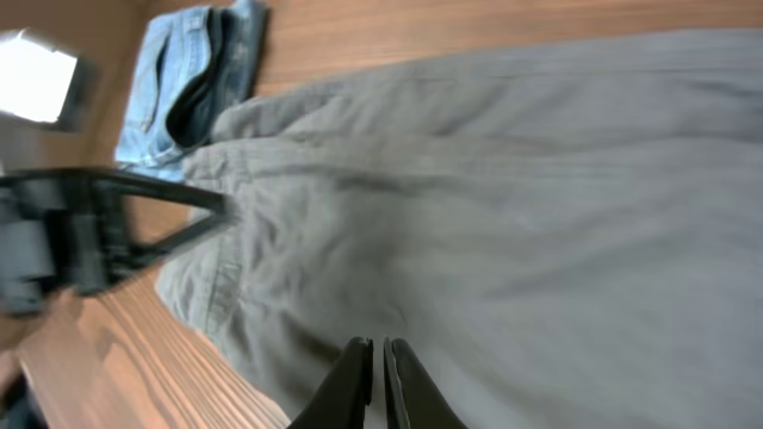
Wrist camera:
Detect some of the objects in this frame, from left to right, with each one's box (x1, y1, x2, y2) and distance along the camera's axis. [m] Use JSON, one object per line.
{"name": "blue denim jeans", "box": [114, 0, 266, 181], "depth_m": 0.420}
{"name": "gray cloth", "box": [157, 30, 763, 429], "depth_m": 0.226}

